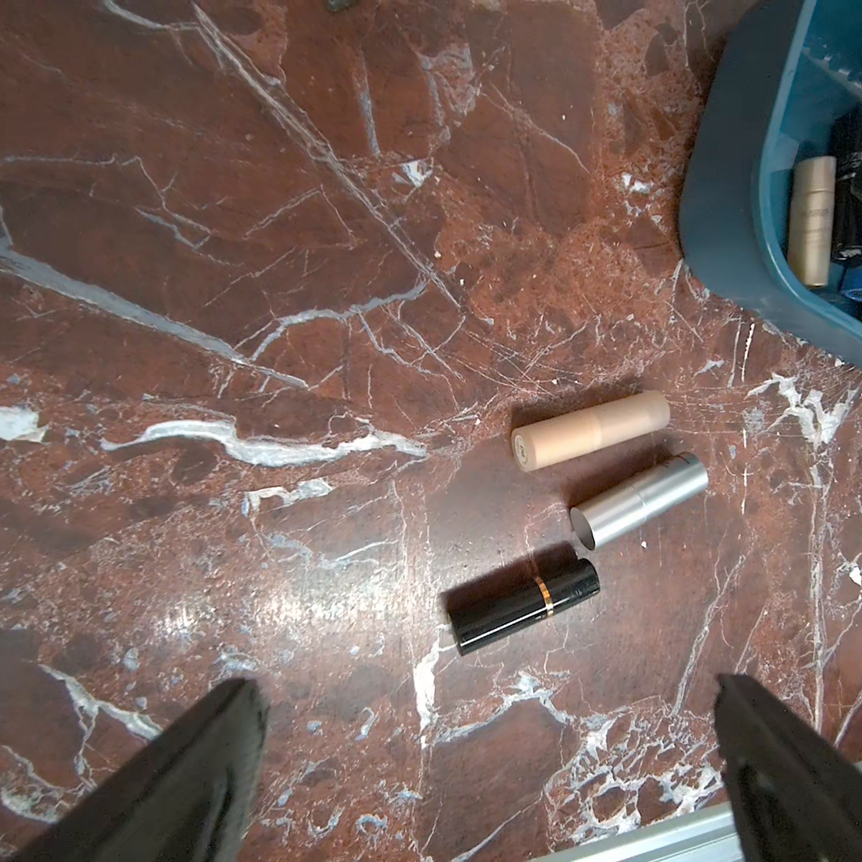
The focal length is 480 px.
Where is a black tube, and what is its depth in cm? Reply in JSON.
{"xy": [543, 597], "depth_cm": 24.0}
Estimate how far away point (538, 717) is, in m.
0.271
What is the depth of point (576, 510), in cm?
25.2
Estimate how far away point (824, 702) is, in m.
0.358
